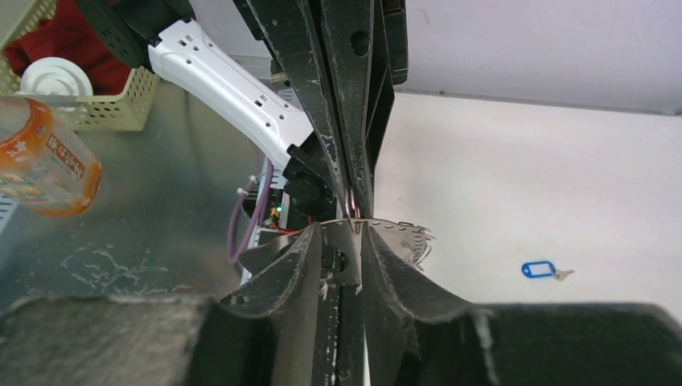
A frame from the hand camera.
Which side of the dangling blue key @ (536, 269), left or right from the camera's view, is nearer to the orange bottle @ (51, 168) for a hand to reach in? left
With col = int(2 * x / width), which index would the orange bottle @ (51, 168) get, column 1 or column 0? column 0
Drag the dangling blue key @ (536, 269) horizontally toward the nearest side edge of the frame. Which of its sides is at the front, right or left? right
